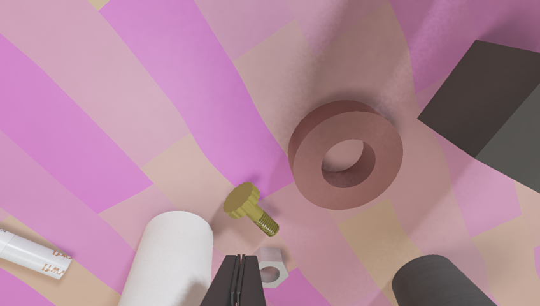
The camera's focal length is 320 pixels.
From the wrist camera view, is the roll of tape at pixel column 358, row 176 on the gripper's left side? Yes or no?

No

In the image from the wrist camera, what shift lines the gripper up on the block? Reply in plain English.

Jog 117 millimeters right and 58 millimeters up.

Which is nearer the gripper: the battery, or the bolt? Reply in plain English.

The closer one is the bolt.

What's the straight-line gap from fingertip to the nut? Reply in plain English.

The gap is 113 millimeters.

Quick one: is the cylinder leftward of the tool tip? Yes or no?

Yes

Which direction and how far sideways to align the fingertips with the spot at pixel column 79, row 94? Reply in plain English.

Maybe 88 millimeters left.

